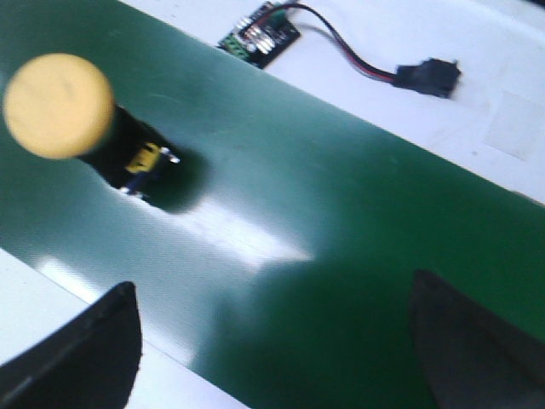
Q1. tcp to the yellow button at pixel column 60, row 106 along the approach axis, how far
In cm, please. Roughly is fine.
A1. Approx. 3 centimetres

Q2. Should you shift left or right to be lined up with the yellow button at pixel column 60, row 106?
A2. Left

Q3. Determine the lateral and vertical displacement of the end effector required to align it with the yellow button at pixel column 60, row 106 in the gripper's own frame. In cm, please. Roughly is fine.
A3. Left: 7 centimetres, then up: 5 centimetres

